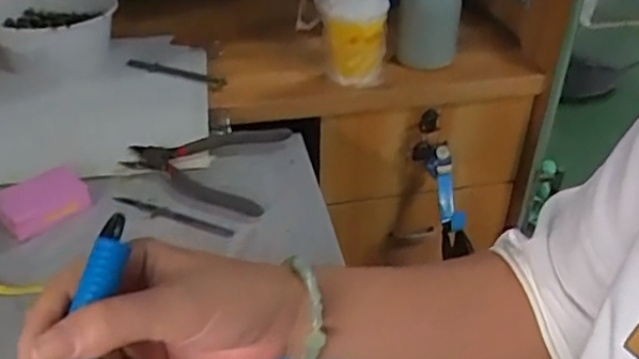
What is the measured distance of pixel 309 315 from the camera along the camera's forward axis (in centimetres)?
33.6

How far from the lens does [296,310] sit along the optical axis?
33.0cm

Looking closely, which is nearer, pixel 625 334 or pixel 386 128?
pixel 625 334

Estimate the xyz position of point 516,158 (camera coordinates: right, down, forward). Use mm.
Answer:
(293, -31, 952)

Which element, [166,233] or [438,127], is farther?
[438,127]

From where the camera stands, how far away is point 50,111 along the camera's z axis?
84.0 cm

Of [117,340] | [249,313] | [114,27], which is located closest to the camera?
[117,340]

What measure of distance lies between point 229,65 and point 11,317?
46.3 centimetres

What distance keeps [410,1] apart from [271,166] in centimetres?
28.1

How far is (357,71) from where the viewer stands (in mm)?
793

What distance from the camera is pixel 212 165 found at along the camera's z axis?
27.43 inches

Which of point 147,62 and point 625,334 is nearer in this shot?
point 625,334

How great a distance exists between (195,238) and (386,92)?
1.140 ft

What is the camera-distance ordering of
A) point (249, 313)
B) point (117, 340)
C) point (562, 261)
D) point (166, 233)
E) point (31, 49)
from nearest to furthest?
1. point (117, 340)
2. point (249, 313)
3. point (562, 261)
4. point (166, 233)
5. point (31, 49)

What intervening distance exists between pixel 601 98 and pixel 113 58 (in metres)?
2.141

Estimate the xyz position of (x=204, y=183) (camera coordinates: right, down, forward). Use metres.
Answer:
(-0.120, 0.004, 0.673)

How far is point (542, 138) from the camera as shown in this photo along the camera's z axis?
0.896m

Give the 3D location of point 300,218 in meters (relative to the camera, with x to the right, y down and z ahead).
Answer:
(-0.018, 0.038, 0.619)

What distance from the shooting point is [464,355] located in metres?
0.390

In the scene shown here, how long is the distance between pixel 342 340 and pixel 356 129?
19.86 inches

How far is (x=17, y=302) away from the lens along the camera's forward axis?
53.0 cm

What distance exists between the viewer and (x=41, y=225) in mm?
594

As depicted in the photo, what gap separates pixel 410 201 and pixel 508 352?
55.4 cm
